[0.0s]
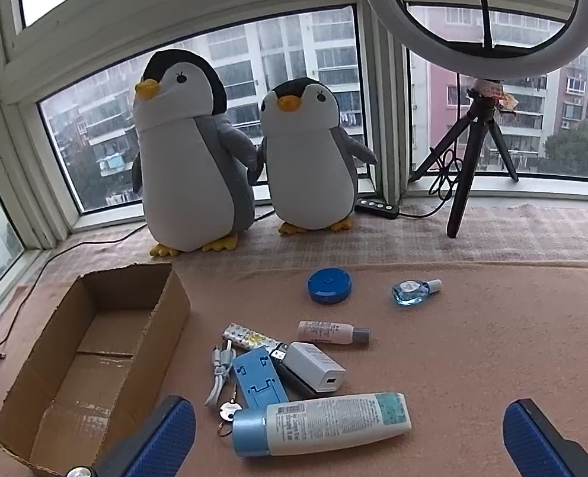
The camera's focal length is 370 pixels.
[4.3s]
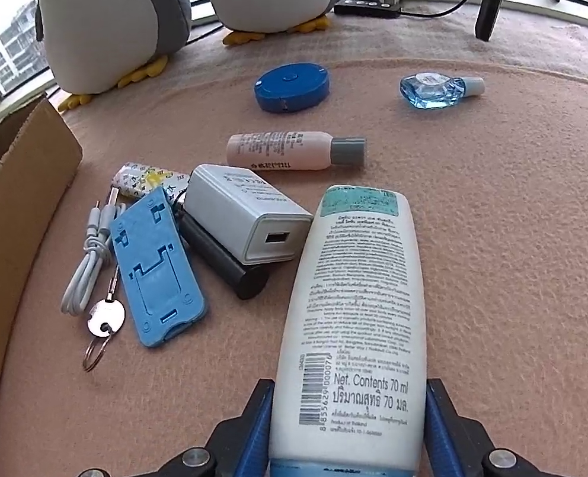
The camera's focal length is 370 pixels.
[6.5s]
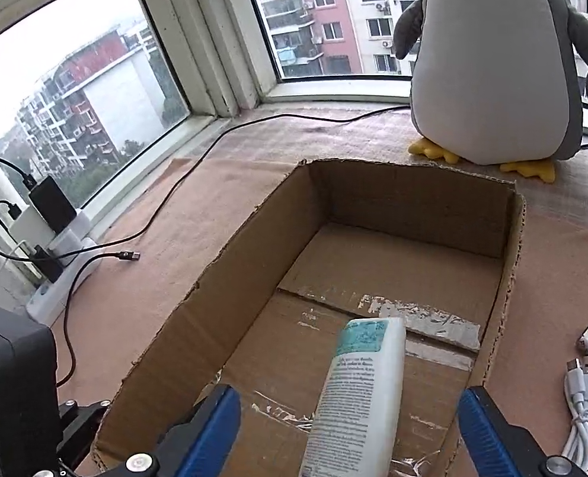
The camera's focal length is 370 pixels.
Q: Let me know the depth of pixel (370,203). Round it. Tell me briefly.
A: 28 centimeters, roughly.
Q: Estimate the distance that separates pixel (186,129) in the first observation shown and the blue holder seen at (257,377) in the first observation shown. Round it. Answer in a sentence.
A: The distance is about 33 centimeters.
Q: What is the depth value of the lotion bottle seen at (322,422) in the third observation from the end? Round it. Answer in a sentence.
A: The camera is 25 centimeters from the lotion bottle seen at (322,422) in the third observation from the end.
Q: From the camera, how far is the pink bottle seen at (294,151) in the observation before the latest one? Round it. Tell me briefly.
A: Looks like 18 centimeters.
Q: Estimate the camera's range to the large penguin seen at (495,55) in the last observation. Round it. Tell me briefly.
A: 25 centimeters.
